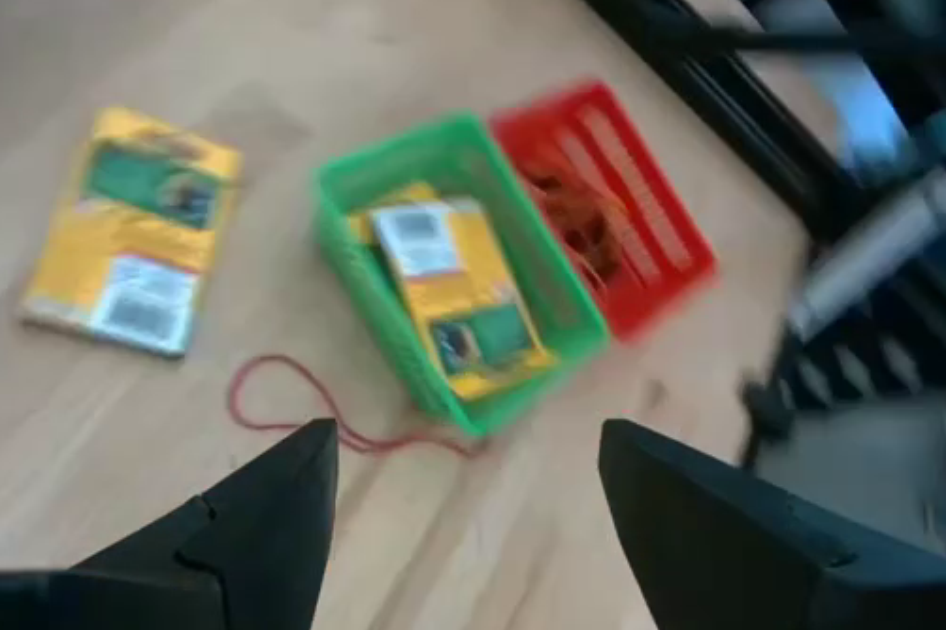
Question: Is there more horizontal room between the green label @ (151, 183) and the left edge of the photo than between it and the right edge?
Answer: no

Question: Would you be wrong to say the green label @ (151, 183) is in neither the centre nor the right of the picture?
Answer: no

